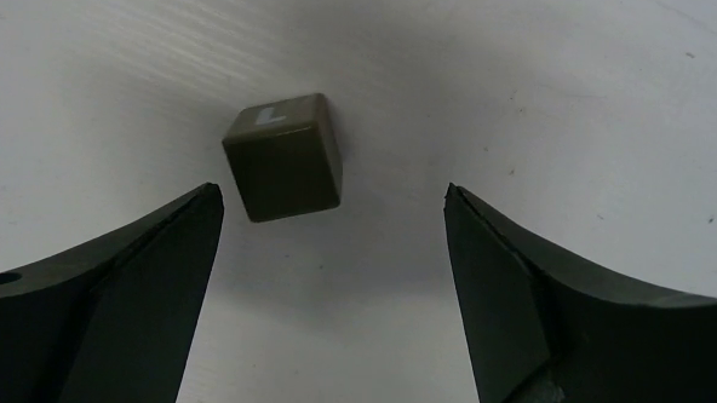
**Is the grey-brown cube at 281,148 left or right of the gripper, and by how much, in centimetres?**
1.4 to the left

